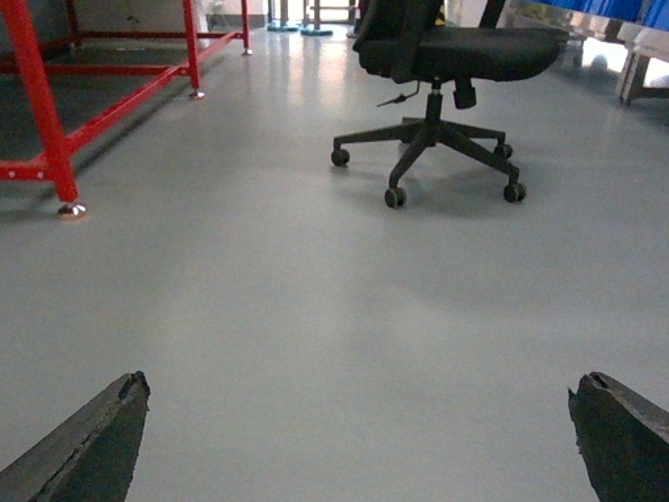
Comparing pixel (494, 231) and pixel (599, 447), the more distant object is pixel (494, 231).
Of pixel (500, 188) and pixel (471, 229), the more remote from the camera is pixel (500, 188).
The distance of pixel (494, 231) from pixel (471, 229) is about 0.2 feet.
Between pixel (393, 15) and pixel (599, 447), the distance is 5.3 feet.
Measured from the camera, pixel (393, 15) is 5.1 feet away.
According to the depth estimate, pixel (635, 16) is 8.5 feet from the camera.
